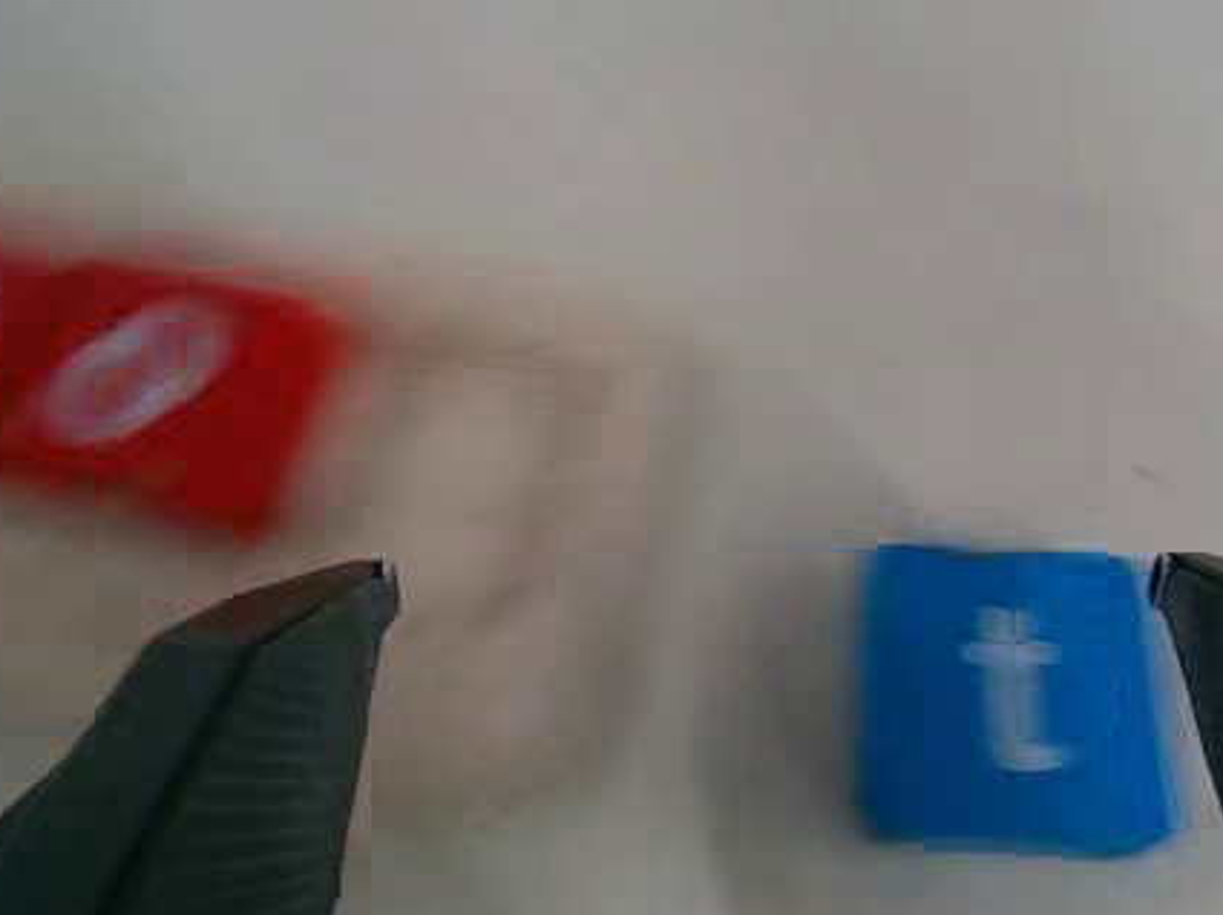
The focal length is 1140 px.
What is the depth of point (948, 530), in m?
0.137
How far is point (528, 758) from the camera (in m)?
0.122
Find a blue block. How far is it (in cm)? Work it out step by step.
Location: (1011, 715)
Endpoints: (863, 694), (1159, 707)
Span in pixels = √((1159 - 863)² + (707 - 694)²) = 296 px
Actual span ≈ 3.1 cm
Depth = focal length · actual span / span in pixels = 1140 · 3.1 / 296 = 11.9 cm
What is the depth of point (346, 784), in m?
0.090
